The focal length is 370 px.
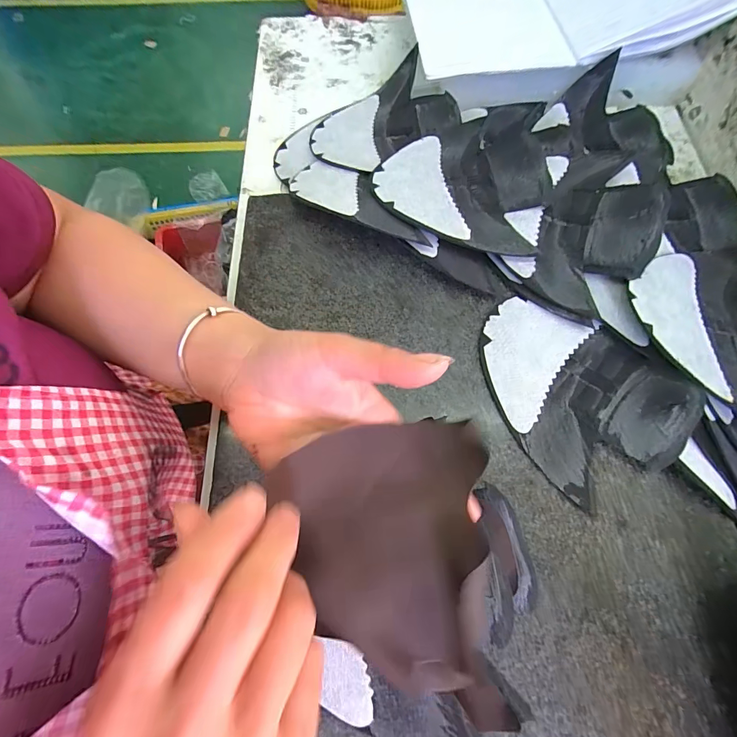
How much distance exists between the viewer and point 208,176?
1.339 metres

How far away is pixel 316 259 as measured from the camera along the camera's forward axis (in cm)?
36.3

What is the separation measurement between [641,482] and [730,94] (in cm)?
42.9

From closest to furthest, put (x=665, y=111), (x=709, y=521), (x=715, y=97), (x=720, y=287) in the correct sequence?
(x=709, y=521) → (x=720, y=287) → (x=715, y=97) → (x=665, y=111)

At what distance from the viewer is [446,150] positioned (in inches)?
15.57

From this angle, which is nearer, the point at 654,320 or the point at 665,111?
the point at 654,320

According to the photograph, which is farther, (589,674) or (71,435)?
(589,674)

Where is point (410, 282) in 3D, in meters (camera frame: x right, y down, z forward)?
(0.040, -0.081, 0.352)

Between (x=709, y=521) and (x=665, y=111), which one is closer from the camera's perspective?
(x=709, y=521)

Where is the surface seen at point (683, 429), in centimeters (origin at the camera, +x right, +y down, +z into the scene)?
(24.3, 4.7, 28.7)

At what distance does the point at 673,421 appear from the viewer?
0.947 ft

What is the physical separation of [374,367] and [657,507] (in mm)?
257

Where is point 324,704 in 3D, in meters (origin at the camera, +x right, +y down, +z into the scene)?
(-0.028, 0.215, 0.238)

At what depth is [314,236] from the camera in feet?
1.223

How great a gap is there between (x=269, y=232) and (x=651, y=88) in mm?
478

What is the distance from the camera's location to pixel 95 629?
18.6 cm

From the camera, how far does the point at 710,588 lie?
0.262 meters

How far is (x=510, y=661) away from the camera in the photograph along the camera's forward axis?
0.249m

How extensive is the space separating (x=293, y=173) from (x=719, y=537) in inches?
19.95

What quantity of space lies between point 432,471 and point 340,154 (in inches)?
14.05

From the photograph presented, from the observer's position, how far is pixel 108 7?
1.749 meters

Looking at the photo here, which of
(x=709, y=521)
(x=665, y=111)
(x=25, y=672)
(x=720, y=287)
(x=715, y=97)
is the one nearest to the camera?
(x=25, y=672)

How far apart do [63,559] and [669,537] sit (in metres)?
0.383
